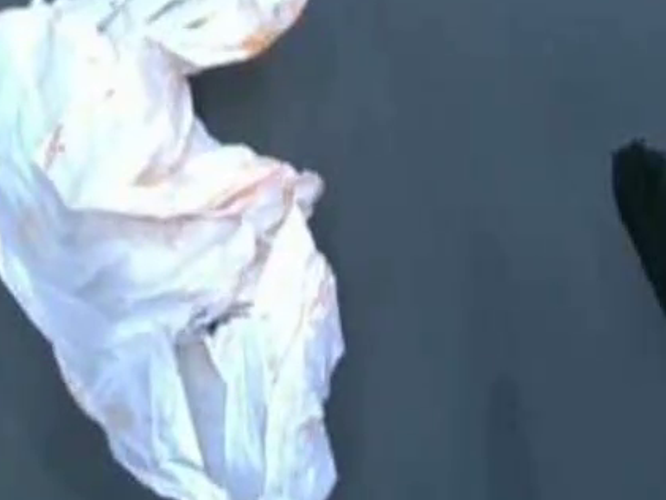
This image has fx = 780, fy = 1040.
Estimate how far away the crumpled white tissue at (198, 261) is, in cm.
13.2
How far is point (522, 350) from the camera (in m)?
0.148
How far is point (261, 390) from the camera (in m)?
0.131
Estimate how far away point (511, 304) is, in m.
0.152
